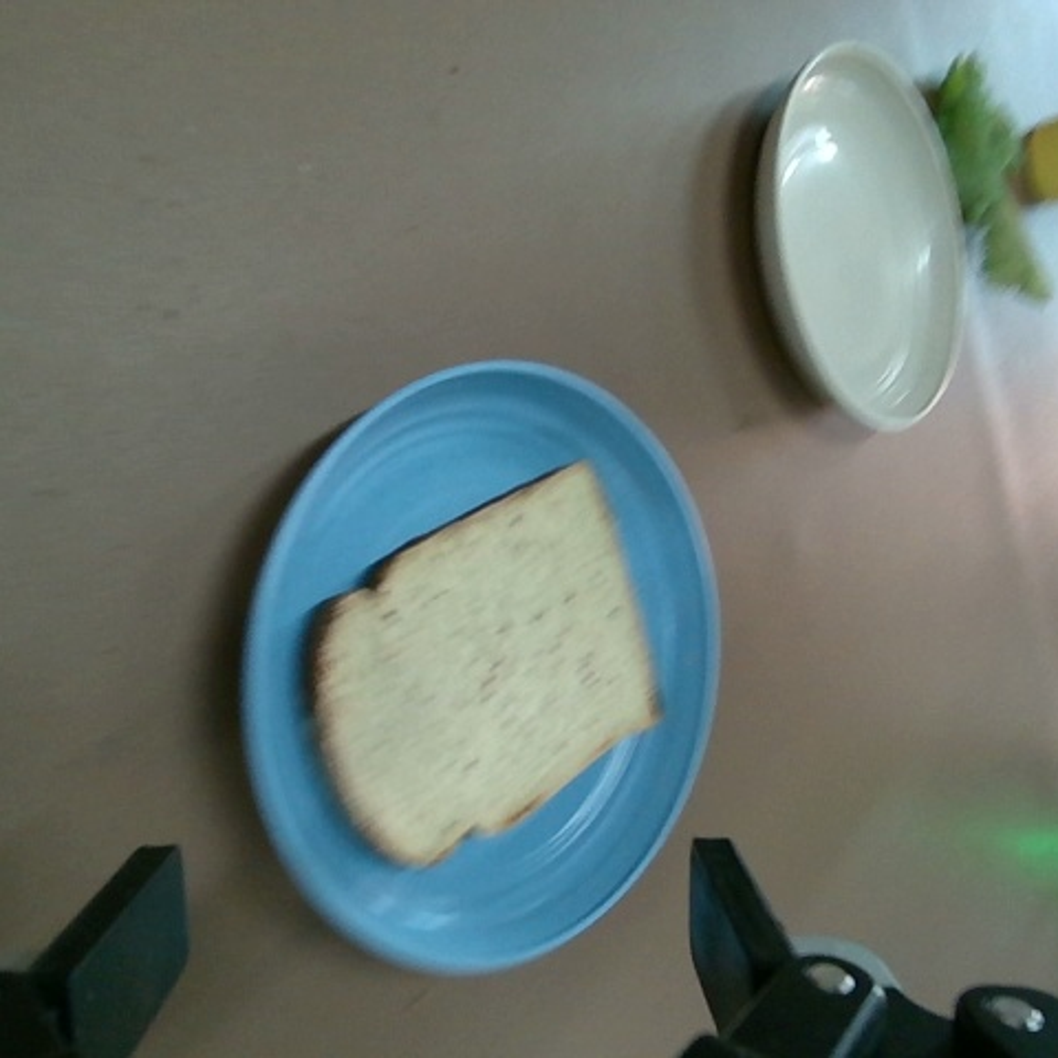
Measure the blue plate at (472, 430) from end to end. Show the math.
Real size ≈ 20.0 cm
Edges: (424, 967), (539, 363)
Apparent size = √((539 - 424)² + (967 - 363)²) = 615 px
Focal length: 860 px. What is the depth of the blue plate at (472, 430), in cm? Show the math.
Depth = focal length × real size / apparent size = 860 × 20.0 / 615 = 28.0 cm
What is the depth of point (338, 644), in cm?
25.3
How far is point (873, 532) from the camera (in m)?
0.501
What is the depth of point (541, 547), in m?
0.306
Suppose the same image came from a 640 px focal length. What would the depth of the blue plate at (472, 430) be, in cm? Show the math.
Depth = focal length × real size / apparent size = 640 × 20.0 / 615 = 20.8 cm
